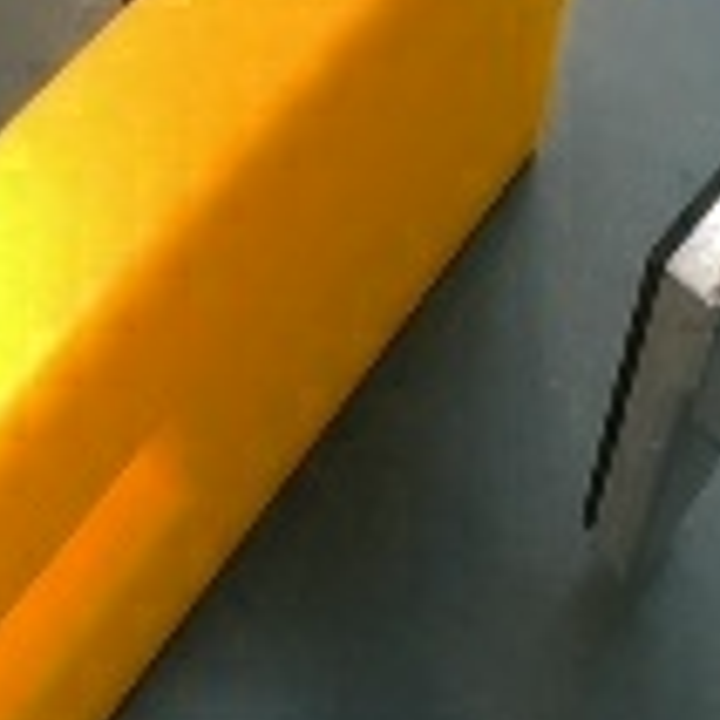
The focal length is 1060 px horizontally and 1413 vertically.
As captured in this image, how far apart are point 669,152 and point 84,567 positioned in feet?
0.350

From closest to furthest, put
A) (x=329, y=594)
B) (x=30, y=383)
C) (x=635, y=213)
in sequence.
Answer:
(x=30, y=383) → (x=329, y=594) → (x=635, y=213)

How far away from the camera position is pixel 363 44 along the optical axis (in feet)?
0.357

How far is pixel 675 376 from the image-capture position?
116mm

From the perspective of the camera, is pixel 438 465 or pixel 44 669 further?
pixel 438 465

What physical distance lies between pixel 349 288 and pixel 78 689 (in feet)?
0.158

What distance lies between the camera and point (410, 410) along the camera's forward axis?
14.9cm

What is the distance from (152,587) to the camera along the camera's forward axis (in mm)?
122

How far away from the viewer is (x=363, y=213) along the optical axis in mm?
126

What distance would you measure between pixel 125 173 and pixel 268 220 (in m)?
0.016

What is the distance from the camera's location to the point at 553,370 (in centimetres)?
15.2

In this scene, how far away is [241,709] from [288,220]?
1.89 inches

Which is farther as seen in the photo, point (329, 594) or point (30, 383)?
point (329, 594)

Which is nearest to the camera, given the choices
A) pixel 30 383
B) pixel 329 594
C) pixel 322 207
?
pixel 30 383

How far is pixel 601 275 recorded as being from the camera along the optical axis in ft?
0.522

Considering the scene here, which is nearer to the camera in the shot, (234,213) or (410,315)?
(234,213)

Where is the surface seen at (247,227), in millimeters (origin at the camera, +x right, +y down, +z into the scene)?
(-11, -10, 105)

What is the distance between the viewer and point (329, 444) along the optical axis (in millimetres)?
146

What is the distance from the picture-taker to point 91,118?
0.327ft

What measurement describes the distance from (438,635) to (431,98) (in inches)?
1.98

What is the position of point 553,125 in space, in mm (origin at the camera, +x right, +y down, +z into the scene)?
(31, -28, 171)

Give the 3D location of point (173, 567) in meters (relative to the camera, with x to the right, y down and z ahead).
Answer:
(-0.022, 0.018, 0.124)

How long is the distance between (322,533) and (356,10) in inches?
2.16
